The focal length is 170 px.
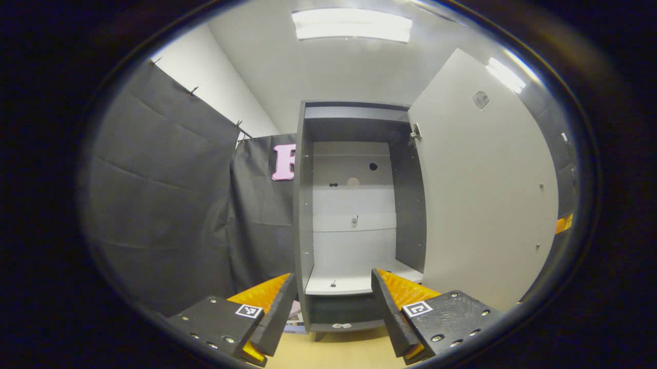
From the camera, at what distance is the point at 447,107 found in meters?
0.284

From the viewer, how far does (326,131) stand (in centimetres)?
65.8

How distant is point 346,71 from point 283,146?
5.804 feet

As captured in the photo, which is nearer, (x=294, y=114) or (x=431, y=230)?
(x=431, y=230)

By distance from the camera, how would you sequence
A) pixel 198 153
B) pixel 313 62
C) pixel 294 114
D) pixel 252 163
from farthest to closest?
pixel 294 114, pixel 313 62, pixel 252 163, pixel 198 153

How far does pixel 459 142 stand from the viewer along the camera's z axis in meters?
0.274

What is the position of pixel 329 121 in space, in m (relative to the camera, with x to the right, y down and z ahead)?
(0.005, -0.268, 0.553)

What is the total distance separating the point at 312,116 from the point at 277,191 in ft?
2.532

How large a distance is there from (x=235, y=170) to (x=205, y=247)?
0.710 meters

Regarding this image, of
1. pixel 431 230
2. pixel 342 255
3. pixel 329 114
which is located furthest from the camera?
pixel 342 255

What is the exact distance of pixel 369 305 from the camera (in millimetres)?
511

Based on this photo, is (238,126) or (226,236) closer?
(226,236)

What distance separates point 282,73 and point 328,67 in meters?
0.706

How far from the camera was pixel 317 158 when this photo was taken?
0.775m

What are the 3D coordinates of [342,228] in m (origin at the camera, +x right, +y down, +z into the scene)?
(0.064, 0.213, 0.695)

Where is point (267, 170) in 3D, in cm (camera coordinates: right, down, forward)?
(-47.9, -14.1, 122.3)

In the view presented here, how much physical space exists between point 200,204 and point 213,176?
0.263m

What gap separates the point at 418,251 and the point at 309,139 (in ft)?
2.045

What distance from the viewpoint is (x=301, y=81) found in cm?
206.4

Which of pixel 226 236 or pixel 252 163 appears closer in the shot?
pixel 226 236

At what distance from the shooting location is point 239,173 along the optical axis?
3.805 feet

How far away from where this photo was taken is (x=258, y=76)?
1.838 metres

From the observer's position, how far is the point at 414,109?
1.510 feet
